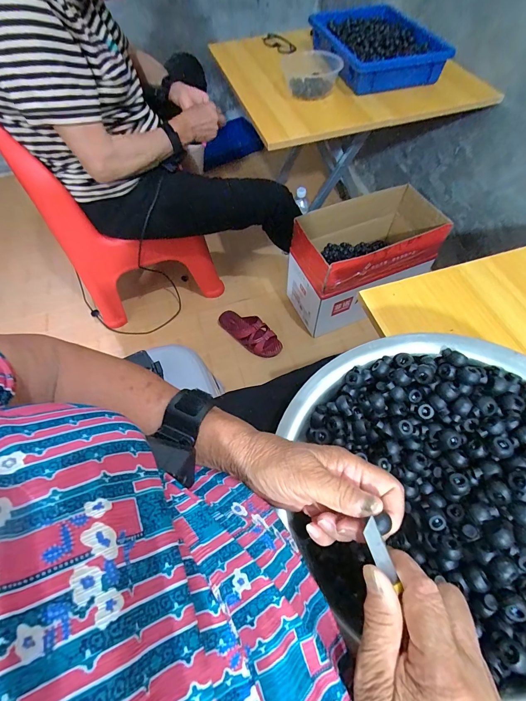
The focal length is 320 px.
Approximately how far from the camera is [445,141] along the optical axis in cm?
96.0

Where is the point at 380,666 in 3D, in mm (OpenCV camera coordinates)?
(69, 187, 186)

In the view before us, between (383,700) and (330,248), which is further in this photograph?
(330,248)

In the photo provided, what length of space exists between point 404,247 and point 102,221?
0.769m

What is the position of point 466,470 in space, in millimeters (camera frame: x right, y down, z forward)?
(181, 106, 281)

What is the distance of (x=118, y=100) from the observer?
2.226ft

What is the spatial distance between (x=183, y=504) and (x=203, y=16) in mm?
1972

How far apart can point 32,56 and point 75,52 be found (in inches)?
2.71

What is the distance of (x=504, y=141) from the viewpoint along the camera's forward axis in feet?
2.604

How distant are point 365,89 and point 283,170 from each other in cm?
53.2

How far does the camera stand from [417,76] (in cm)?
78.5

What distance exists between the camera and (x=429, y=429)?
11.68 inches

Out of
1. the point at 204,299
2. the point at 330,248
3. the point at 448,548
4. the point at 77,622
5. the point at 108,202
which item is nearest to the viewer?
the point at 77,622

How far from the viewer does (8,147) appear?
65.7 cm

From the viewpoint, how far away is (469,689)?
0.168m

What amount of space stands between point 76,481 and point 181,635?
0.283 ft

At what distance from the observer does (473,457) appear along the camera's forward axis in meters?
0.279

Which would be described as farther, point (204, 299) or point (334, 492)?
point (204, 299)

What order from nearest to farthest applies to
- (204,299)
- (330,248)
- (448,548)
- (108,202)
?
(448,548) → (108,202) → (330,248) → (204,299)

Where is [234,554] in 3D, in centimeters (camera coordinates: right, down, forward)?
(-1.8, 13.1, 20.2)

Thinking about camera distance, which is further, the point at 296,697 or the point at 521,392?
the point at 521,392

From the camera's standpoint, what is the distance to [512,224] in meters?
0.830

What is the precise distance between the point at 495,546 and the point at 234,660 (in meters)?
0.213
